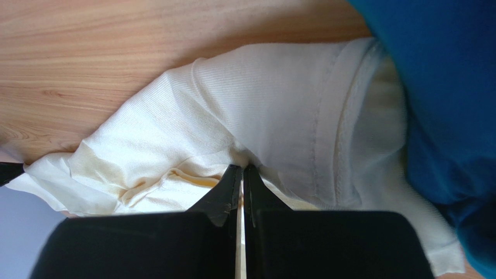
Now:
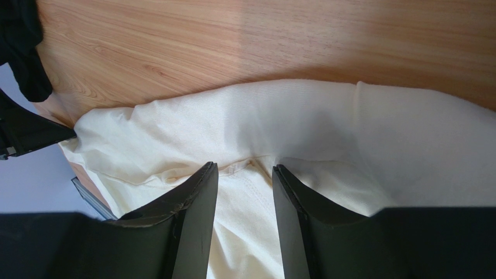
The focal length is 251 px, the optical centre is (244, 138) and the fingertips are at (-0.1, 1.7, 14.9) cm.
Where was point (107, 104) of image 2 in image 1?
[42, 141]
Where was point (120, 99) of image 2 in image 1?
[48, 132]
